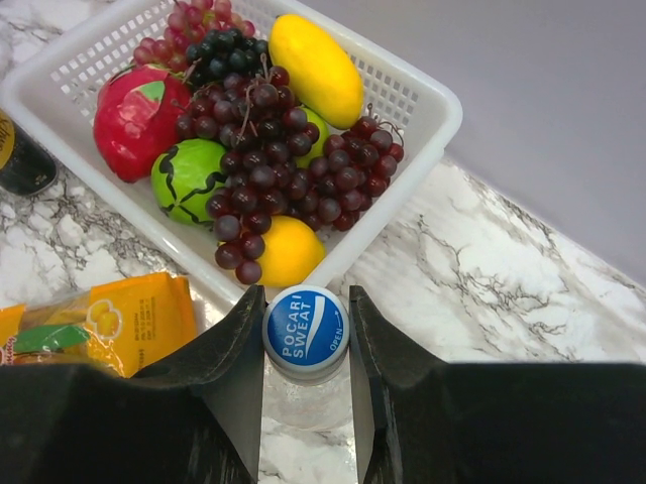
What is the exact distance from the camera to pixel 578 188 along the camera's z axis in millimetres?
361

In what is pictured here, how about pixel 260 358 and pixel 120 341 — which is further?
pixel 120 341

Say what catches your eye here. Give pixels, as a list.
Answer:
- colourless bottle [303,398]

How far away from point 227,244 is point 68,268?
20.5cm

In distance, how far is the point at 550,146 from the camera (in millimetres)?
352

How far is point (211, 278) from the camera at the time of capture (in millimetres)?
274

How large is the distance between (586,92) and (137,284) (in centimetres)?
37.7

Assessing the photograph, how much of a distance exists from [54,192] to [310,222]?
28.9 centimetres

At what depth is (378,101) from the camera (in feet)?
1.289

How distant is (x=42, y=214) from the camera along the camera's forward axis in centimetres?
41.4

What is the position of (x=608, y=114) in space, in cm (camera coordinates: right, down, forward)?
(21.4, -9.8, 29.7)

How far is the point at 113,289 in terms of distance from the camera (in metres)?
0.308

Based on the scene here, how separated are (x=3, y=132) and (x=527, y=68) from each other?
46.3 cm

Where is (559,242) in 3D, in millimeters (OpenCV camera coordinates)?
(241, -2, 406)

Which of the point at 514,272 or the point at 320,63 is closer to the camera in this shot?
the point at 320,63

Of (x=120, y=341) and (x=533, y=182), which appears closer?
(x=120, y=341)

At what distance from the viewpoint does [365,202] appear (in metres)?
0.373

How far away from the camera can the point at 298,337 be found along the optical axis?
0.390ft
